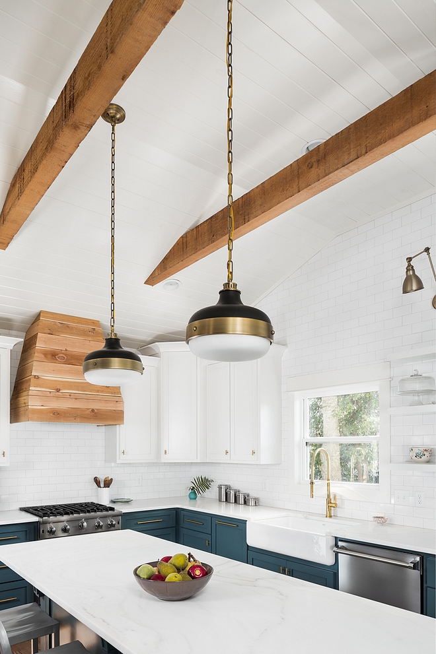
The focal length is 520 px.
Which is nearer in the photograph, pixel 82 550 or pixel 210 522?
pixel 82 550

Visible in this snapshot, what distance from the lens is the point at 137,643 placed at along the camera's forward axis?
175 centimetres

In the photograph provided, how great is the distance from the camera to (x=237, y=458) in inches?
207

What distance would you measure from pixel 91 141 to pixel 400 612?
3.12 metres

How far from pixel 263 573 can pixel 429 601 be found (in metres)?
1.28

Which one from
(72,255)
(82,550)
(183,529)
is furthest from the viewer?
(183,529)

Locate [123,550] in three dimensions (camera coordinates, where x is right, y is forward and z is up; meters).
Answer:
(-0.55, 3.05, -1.30)

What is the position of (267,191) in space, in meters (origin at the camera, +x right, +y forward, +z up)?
(0.35, 3.73, 0.96)

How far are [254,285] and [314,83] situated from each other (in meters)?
2.55

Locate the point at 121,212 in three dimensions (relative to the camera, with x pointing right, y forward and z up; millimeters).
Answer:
(-759, 4117, 897)

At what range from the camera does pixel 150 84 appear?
3.05 m

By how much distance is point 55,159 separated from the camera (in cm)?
296

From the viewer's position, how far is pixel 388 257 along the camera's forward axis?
442cm

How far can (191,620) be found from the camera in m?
1.96

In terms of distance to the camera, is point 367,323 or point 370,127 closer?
point 370,127

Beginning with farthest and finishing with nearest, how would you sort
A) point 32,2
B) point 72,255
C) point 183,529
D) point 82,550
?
point 183,529
point 72,255
point 82,550
point 32,2

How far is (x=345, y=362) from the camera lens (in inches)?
183

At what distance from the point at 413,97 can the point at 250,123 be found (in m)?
1.04

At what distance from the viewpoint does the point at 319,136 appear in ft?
11.5

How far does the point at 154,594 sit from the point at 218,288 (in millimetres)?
3544

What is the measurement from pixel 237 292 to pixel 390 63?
185 centimetres

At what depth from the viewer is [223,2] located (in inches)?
99.9

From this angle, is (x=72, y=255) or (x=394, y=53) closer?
(x=394, y=53)
